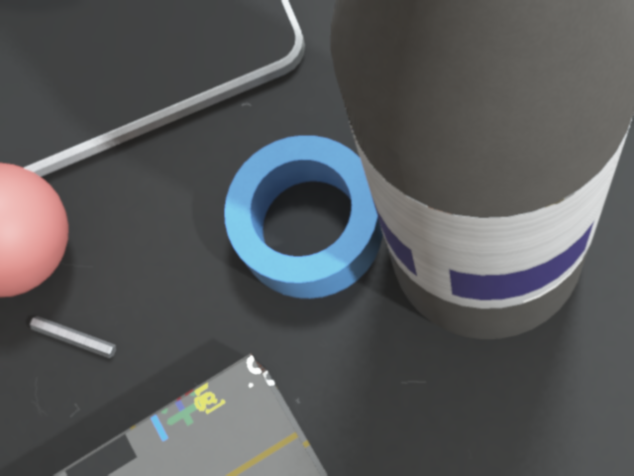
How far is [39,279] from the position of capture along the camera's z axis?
0.318 m

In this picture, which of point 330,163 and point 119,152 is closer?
point 330,163

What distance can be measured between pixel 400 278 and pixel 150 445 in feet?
0.290

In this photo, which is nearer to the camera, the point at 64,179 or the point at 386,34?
the point at 386,34

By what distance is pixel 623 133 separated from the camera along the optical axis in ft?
0.643

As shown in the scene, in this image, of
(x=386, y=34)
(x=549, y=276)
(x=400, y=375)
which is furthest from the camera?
(x=400, y=375)

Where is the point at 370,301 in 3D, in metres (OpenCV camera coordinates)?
(0.017, 0.020, 0.319)

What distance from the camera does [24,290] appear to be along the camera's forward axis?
0.319m

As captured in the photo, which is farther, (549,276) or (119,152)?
(119,152)

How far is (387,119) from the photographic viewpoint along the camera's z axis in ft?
0.590

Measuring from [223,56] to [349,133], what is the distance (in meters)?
0.051

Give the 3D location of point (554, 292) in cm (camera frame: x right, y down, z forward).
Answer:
(6.5, 1.5, 27.6)

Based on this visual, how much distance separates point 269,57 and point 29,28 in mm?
90

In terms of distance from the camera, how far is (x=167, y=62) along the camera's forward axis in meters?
0.348

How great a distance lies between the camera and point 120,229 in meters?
0.340

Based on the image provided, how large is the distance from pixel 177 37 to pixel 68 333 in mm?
108

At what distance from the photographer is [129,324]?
0.329m

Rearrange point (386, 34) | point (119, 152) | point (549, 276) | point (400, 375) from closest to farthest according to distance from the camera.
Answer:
point (386, 34) < point (549, 276) < point (400, 375) < point (119, 152)

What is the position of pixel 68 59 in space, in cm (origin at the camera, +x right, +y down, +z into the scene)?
(-8.7, -6.3, 35.4)

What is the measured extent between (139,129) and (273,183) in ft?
0.177

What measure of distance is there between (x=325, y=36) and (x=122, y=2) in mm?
74

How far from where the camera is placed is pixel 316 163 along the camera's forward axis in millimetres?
318

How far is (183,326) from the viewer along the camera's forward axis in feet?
1.070
